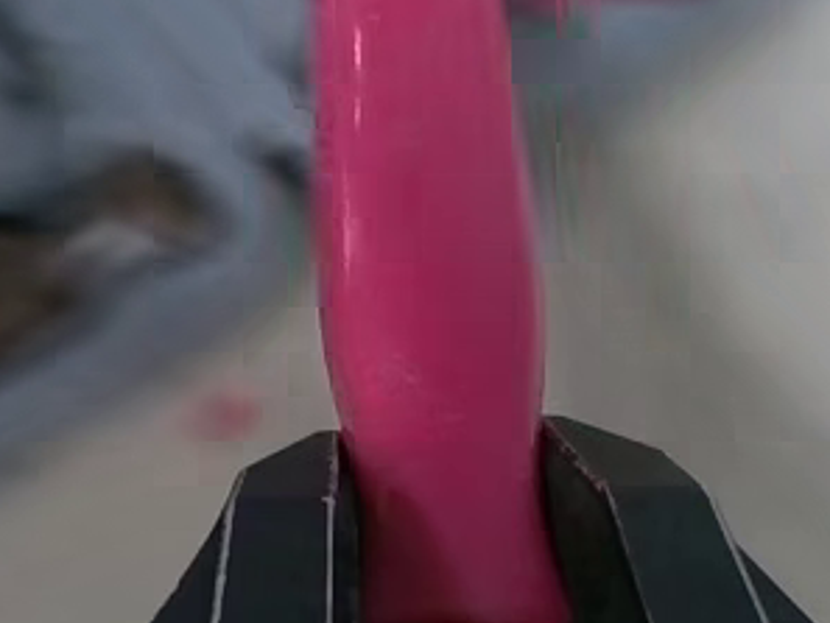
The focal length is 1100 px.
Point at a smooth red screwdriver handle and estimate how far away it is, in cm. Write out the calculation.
Pixel: (423, 194)
Edge pixels: (320, 273), (534, 255)
Span in pixels = sqrt((534 - 320)^2 + (273 - 255)^2) = 215 px
Physical span ≈ 1.9 cm
Distance = focal length * physical span / span in pixels = 1100 * 1.9 / 215 = 9.7 cm
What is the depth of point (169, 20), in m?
0.172
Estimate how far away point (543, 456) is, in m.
0.092
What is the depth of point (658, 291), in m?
0.172
